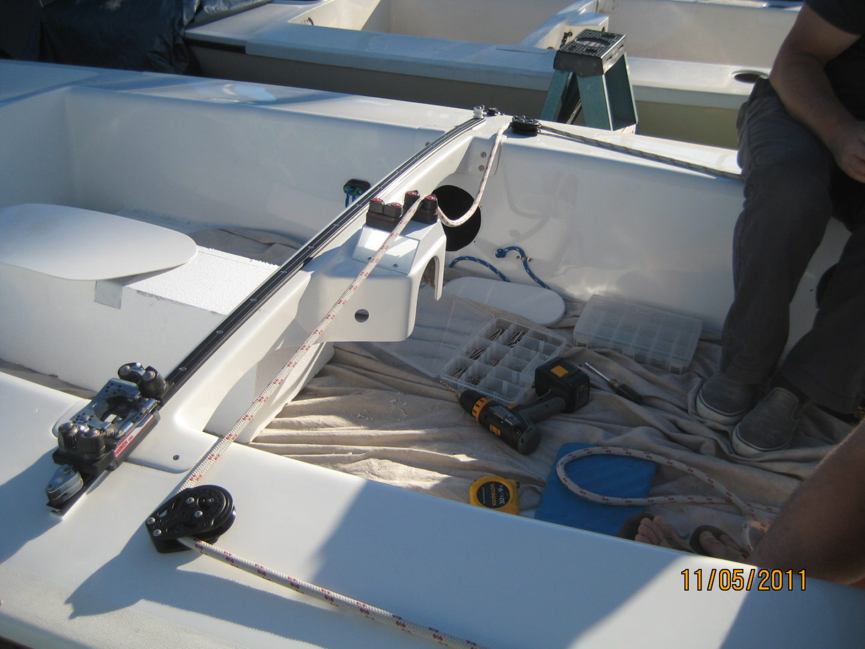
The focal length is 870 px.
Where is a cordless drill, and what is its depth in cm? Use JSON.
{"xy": [523, 419], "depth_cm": 176.8}
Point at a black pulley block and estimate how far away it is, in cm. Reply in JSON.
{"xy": [191, 517], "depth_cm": 102.3}
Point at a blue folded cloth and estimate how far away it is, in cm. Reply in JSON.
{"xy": [597, 483], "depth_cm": 168.5}
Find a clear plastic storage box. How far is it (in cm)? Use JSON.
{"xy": [475, 349], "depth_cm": 205.0}
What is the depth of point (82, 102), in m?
2.237
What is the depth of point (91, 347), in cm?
169.2
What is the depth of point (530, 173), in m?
2.075
